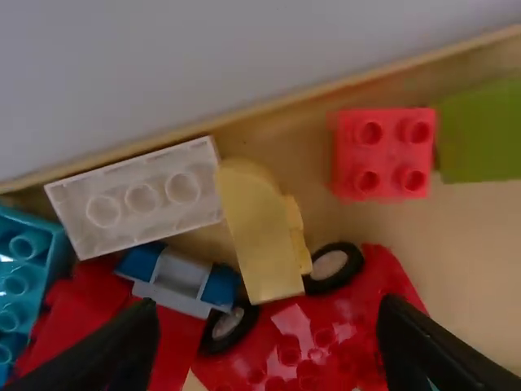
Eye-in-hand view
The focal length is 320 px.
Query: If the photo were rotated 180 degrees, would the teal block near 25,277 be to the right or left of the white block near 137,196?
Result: Right
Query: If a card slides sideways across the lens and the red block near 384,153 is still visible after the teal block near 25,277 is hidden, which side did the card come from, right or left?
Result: Left
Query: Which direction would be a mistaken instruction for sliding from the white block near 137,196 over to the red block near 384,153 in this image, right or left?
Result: Left
